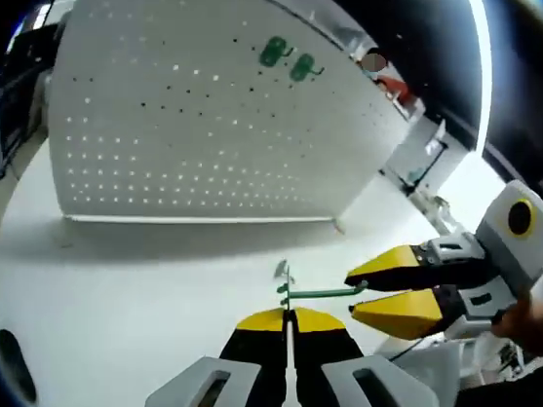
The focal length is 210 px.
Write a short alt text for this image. Yellow-tipped grippers hold a small green part in front of a white pegboard.
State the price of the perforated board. Can't tell from the photo.
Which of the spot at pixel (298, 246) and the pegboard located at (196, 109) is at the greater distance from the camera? The spot at pixel (298, 246).
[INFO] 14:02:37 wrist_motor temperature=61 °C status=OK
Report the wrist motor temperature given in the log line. The log gives the wrist motor temperature as 61 °C.
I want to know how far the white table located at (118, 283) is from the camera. About 21.9 centimetres.
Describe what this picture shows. A wide-angle view shows black-and-yellow gripper fingers around a small green hook-like piece above a white surface, with a white perforated board holding two more green pieces behind it.
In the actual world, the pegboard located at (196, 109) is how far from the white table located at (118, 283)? About 26.0 centimetres.
